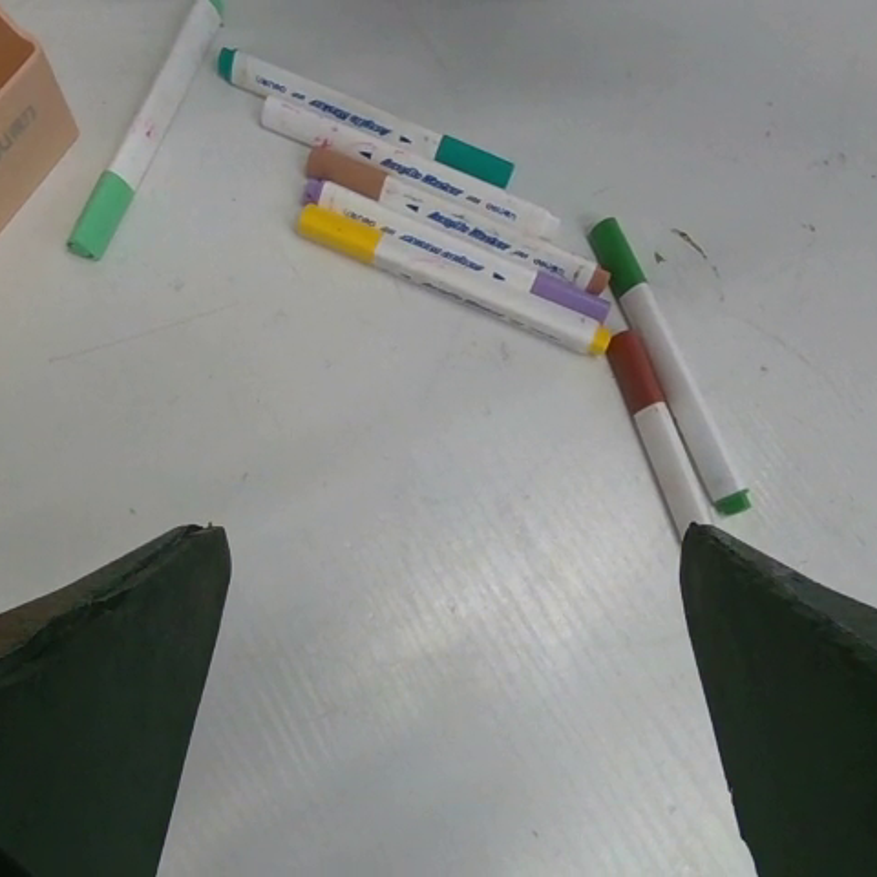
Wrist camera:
Approaching the white marker @ x=289, y=119 to sweep it over to the green-capped marker @ x=611, y=247: come at it from the left or right, in camera terms? Answer: Left
If you nudge a selection box from the green-capped marker @ x=611, y=247 to the white marker @ x=289, y=119 on this image using arrow keys, do you press left or right? Answer: Left
